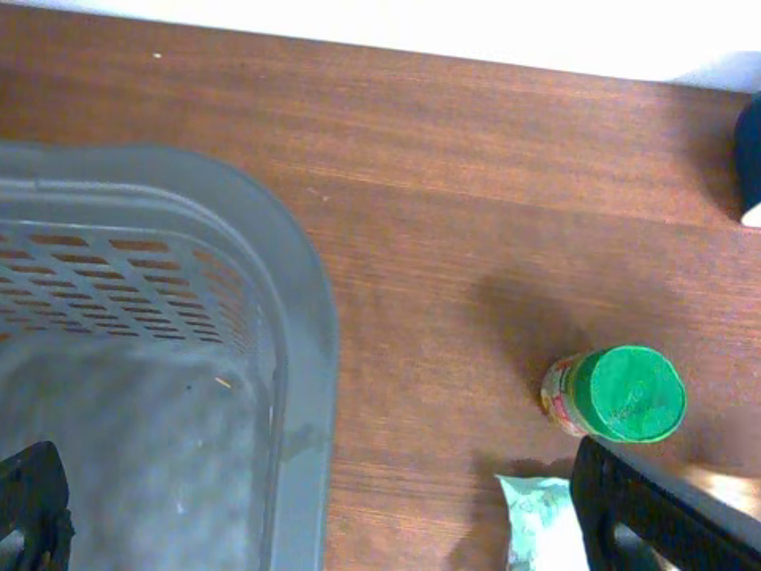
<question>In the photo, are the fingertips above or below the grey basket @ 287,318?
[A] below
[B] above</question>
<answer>A</answer>
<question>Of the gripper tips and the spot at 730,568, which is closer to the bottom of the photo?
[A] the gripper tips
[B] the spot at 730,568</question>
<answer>B</answer>
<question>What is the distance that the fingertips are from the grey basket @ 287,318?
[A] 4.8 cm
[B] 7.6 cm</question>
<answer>B</answer>
